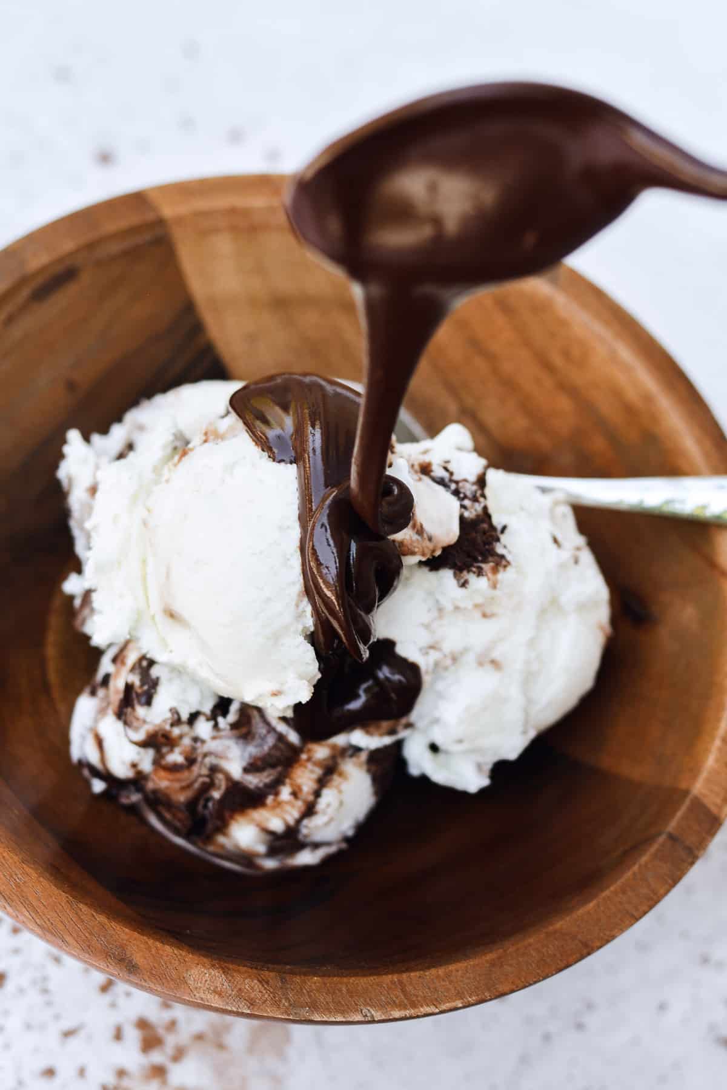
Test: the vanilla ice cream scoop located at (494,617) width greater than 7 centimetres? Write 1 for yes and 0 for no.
0

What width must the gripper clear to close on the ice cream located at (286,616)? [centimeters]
9.4 centimetres

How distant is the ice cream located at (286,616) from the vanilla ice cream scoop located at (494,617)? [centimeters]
4.1 centimetres

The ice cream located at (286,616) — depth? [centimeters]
24.0 centimetres

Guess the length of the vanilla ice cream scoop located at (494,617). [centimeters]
6.4 centimetres

